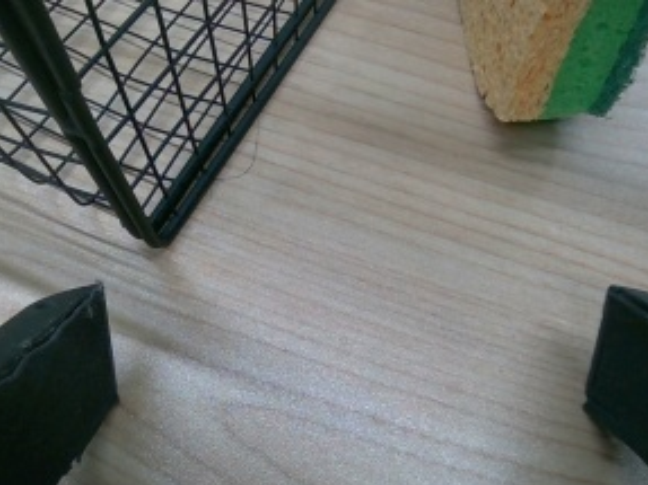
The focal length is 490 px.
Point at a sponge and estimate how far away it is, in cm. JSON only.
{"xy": [558, 50], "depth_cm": 10.1}
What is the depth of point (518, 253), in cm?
10.8
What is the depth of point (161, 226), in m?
0.110
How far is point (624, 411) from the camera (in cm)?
7.8
